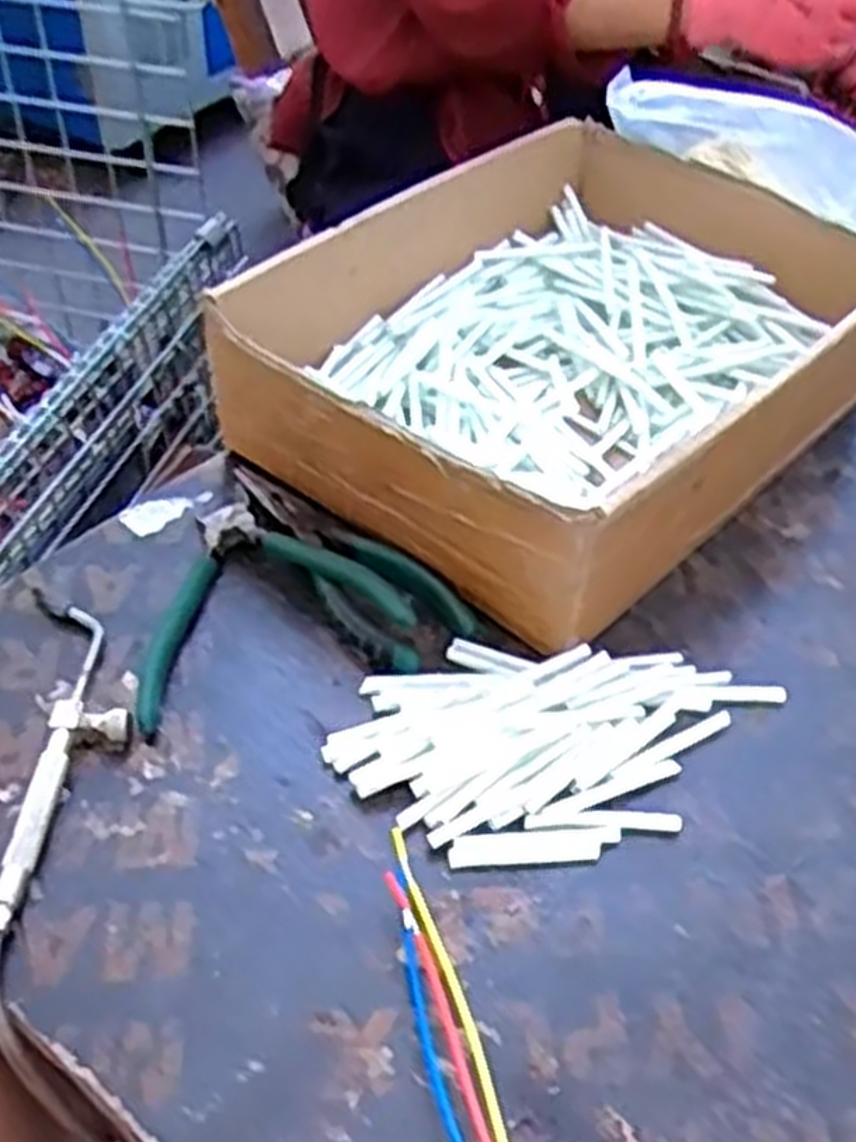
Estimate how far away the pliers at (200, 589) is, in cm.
52.1
